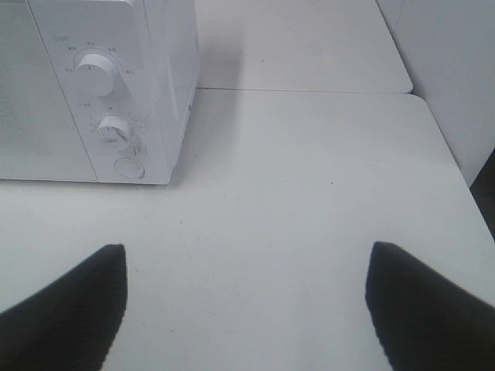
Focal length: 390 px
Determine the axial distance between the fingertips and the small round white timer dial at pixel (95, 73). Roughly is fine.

~28 cm

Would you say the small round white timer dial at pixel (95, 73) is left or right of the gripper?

Left

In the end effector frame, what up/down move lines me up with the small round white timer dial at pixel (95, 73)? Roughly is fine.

3 cm up

